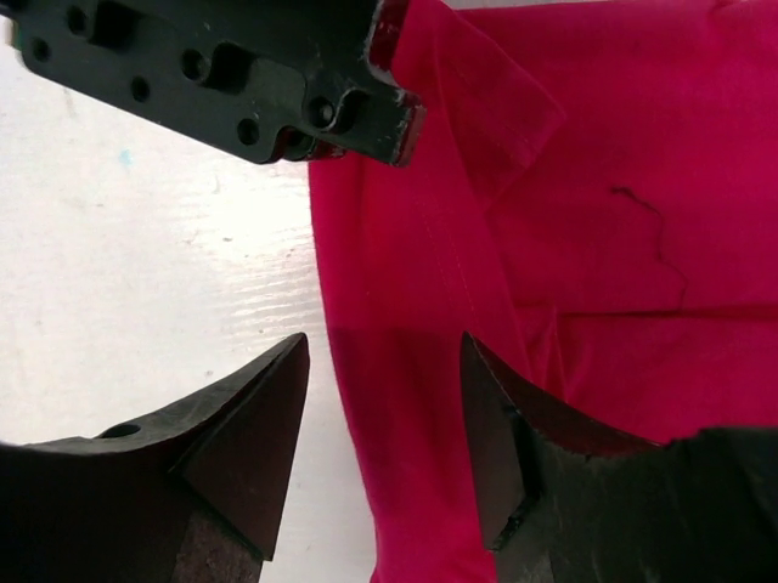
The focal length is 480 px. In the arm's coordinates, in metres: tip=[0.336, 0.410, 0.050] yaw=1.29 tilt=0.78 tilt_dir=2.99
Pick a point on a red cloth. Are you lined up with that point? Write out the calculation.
Red cloth: at (579, 218)
Going straight down, the gripper lands at: (395, 331)
Gap right in the image ~ 0.064 m
Gap up in the image ~ 0.041 m
Image right, in the arm's axes = (cos(yaw), sin(yaw)) = (cos(1.29), sin(1.29)) = (0.277, 0.961)
Image up, in the arm's axes = (-sin(yaw), cos(yaw)) = (-0.961, 0.277)
Move = gap right * image right + gap up * image up = 0.064 * (0.277, 0.961) + 0.041 * (-0.961, 0.277) = (-0.022, 0.073) m
New position = tip + move = (0.336, 0.410) + (-0.022, 0.073) = (0.314, 0.483) m
Length of the move = sqrt((-0.022)**2 + 0.073**2) = 0.076 m
Lined up (within 0.02 m)? 0.076 >= 0.02, so no
